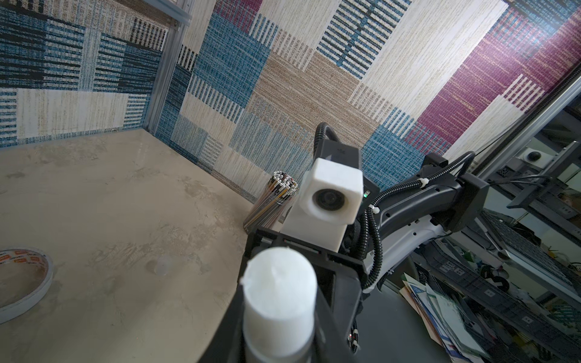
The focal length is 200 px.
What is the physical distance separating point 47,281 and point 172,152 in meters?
0.487

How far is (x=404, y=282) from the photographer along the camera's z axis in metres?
0.807

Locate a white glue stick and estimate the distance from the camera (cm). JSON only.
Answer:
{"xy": [279, 302], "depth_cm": 5.8}

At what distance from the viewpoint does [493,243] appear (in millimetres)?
524

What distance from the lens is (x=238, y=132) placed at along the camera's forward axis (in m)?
0.733

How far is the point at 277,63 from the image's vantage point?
63.6cm

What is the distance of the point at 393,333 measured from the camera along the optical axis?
0.587 metres

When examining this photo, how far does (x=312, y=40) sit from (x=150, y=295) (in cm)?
69.4

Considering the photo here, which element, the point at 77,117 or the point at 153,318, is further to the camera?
the point at 77,117

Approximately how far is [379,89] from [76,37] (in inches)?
30.11

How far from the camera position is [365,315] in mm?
588

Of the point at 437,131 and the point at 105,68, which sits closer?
the point at 105,68

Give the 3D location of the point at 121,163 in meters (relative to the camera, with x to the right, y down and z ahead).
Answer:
(-0.422, -0.029, 0.548)

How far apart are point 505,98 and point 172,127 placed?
1052mm

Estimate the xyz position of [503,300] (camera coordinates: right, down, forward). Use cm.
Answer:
(213.8, 111.1, 193.7)

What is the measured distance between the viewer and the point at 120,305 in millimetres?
319

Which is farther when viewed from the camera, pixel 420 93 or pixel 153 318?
pixel 420 93

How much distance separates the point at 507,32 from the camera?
50.8 cm
